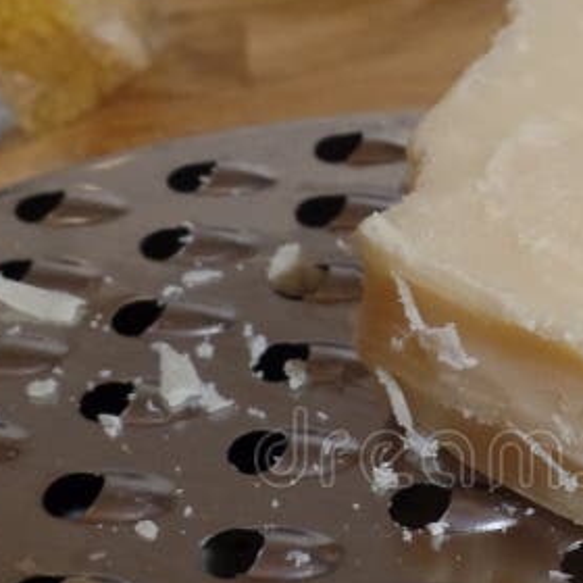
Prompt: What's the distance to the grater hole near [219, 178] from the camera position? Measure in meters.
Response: 0.308

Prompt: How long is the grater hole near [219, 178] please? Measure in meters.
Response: 0.014

